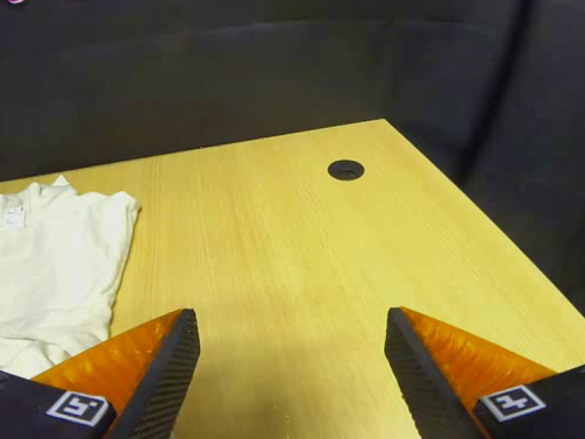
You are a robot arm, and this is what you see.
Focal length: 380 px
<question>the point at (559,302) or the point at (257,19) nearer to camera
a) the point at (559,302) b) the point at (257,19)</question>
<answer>a</answer>
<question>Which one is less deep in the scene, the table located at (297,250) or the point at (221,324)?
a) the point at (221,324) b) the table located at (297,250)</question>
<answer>a</answer>
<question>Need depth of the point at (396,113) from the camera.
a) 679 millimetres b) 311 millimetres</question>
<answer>a</answer>
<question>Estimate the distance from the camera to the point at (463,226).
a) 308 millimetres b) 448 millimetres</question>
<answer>b</answer>
